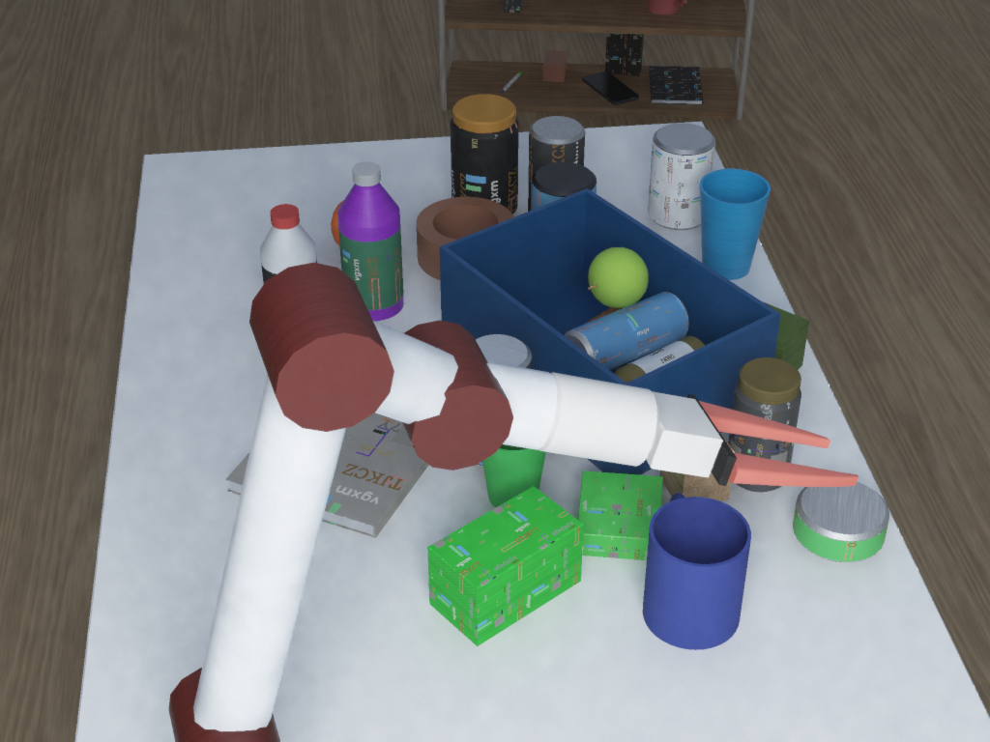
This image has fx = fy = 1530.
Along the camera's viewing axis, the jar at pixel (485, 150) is 1.80m out.
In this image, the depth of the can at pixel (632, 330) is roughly 1.55m.
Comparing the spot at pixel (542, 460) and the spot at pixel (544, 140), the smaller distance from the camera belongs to the spot at pixel (542, 460).
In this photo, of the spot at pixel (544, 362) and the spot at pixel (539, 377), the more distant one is the spot at pixel (544, 362).
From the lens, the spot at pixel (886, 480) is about 2.53m away.
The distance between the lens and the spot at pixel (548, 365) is 1.51m.
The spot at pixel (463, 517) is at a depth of 1.45m.
